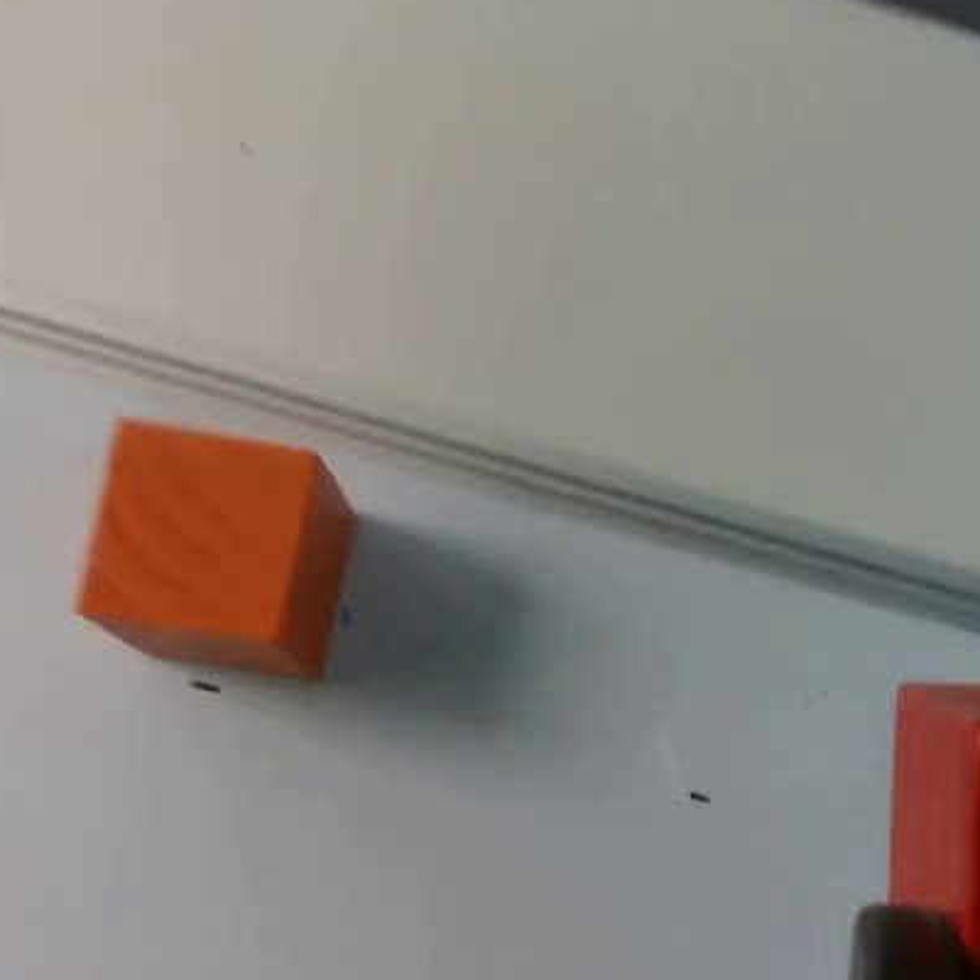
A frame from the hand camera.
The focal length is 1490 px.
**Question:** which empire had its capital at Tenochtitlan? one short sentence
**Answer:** Tenochtitlan was the capital of the Aztec Empire.

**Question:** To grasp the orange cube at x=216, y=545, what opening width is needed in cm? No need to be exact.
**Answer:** 7 cm

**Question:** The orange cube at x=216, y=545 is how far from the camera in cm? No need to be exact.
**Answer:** 36 cm

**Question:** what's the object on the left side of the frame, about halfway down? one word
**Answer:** Cube

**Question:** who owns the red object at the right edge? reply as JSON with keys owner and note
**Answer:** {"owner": null, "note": "can't tell who owns it from a photo"}

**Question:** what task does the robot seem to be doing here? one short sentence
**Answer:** It seems to be picking up or moving coloured blocks on a pale surface.

